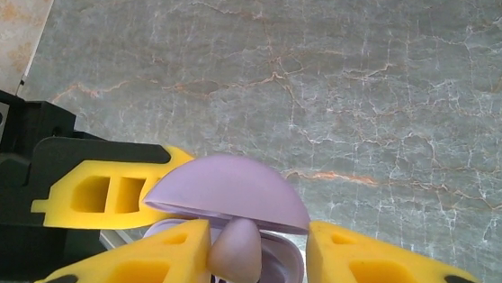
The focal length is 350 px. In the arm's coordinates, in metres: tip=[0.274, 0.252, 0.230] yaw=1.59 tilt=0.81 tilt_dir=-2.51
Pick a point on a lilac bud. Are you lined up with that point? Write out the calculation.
Lilac bud: at (236, 250)
Where the gripper would land, going straight down: (260, 236)
Gap right in the picture ≈ -0.001 m
Gap up in the picture ≈ -0.002 m
Picture right, in the arm's axes = (cos(yaw), sin(yaw)) = (cos(1.59), sin(1.59)) = (-0.019, 1.000)
Picture up, in the arm's axes = (-sin(yaw), cos(yaw)) = (-1.000, -0.019)
Move = gap right * picture right + gap up * picture up = -0.001 * (-0.019, 1.000) + (-0.002) * (-1.000, -0.019) = (0.002, -0.001) m
Goal = tip + move = (0.274, 0.252) + (0.002, -0.001) = (0.276, 0.251) m
Distance to move = sqrt(0.002^2 + (-0.001)^2) = 0.002 m
Lined up (within 0.02 m)? 0.002 < 0.02, so yes
